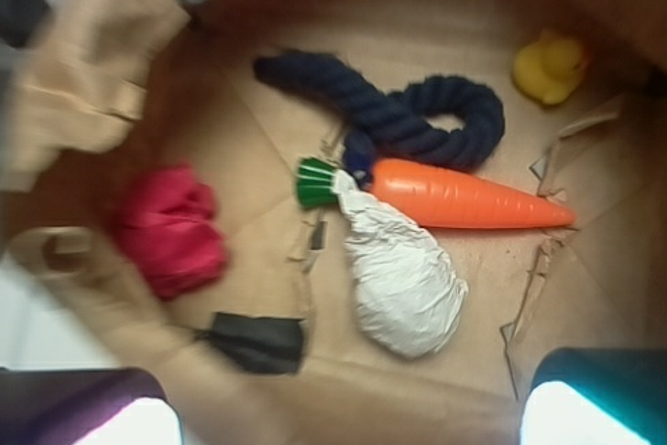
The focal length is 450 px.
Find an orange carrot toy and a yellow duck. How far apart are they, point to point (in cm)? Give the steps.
Orange carrot toy: at (468, 198), depth ≈ 20.8 cm
Yellow duck: at (548, 66), depth ≈ 21.4 cm
Difference across the image ≈ 7.7 cm
Depth difference = 21.4 - 20.8 = 0.6 cm
Total distance = sqrt(difference across the image^2 + depth difference^2) = sqrt(7.7^2 + 0.6^2) = 7.7 cm
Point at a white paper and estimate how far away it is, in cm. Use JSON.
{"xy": [402, 276], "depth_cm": 17.8}
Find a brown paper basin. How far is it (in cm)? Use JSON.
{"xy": [76, 78], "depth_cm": 14.1}
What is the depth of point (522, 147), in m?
0.22
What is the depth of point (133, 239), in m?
0.19
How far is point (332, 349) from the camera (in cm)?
21.3
